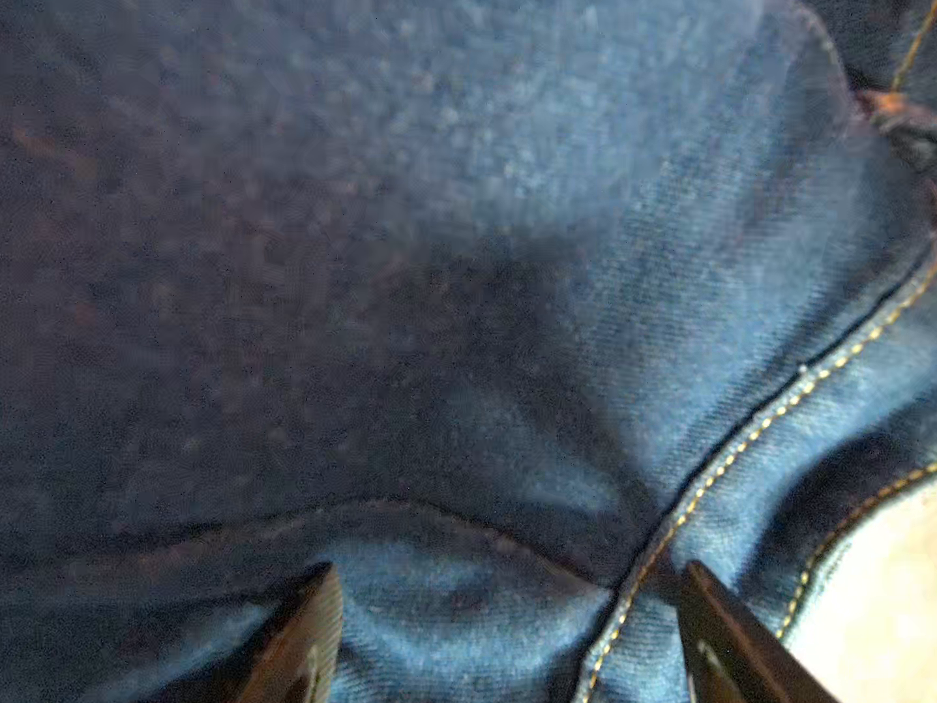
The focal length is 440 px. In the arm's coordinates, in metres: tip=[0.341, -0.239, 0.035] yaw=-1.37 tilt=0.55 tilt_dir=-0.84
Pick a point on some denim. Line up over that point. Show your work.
Denim: at (381, 257)
Spot straight below the gripper: (490, 570)
Error right in the picture ≈ -0.022 m
Error up in the picture ≈ 0.066 m
Picture right, in the arm's axes = (cos(yaw), sin(yaw)) = (cos(-1.37), sin(-1.37)) = (0.199, -0.980)
Picture up, in the arm's axes = (-sin(yaw), cos(yaw)) = (0.980, 0.199)
Move = error right × picture right + error up × picture up = -0.022 × (0.199, -0.980) + 0.066 × (0.980, 0.199) = (0.060, 0.035) m
New position = tip + move = (0.341, -0.239) + (0.060, 0.035) = (0.401, -0.204) m
Length of the move = √(0.060² + 0.035²) = 0.069 m
Lined up before moving (within 0.02 m)? 0.069 ≥ 0.02, so no
